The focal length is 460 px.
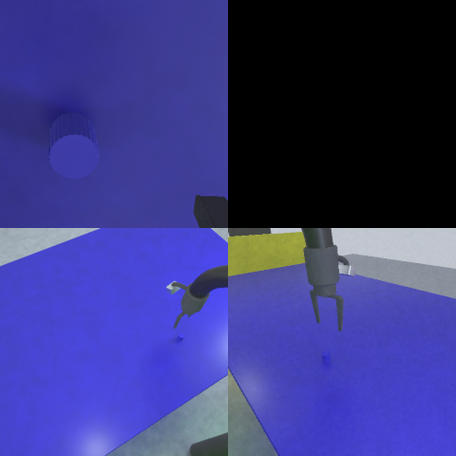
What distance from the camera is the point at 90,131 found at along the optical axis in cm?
22.0

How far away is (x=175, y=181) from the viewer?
0.832 ft

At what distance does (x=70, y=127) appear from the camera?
0.214 metres

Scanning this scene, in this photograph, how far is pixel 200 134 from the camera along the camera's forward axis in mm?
244

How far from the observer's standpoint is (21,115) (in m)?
0.228

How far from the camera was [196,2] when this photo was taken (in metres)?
0.217

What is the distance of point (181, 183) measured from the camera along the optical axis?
254mm
